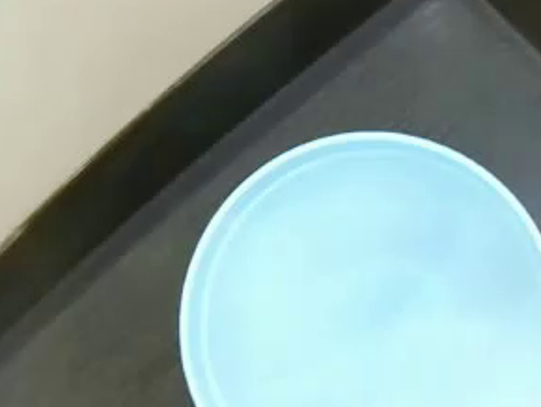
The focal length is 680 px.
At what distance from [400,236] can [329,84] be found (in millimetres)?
91

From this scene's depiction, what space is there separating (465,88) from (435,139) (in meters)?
0.02

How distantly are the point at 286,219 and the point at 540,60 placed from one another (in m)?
0.12

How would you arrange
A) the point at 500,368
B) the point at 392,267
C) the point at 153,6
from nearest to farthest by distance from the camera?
the point at 500,368, the point at 392,267, the point at 153,6

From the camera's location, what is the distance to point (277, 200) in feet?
0.70

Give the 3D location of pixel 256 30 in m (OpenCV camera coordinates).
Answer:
(-0.007, -0.068, 0.262)

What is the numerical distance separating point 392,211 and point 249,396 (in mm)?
74

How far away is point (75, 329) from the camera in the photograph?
11.51 inches

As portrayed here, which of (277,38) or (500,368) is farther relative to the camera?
(277,38)

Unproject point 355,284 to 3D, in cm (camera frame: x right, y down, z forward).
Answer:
(2.6, 2.5, 20.6)

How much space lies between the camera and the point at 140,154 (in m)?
0.28

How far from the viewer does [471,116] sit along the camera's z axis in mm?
249

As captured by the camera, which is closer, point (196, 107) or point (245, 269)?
point (245, 269)

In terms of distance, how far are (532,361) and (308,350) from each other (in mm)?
68

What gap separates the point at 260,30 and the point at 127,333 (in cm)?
13.6

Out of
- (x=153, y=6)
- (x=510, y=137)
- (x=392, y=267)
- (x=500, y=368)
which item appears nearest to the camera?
(x=500, y=368)

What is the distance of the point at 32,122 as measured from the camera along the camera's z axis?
0.33 m

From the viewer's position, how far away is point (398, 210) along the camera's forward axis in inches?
8.02

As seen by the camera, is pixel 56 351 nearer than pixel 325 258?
No

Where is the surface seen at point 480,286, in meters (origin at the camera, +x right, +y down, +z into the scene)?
(0.061, 0.024, 0.190)

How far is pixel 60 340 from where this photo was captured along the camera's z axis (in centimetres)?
29.4

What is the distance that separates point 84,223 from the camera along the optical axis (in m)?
0.29

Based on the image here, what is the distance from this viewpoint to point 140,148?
27.6 centimetres
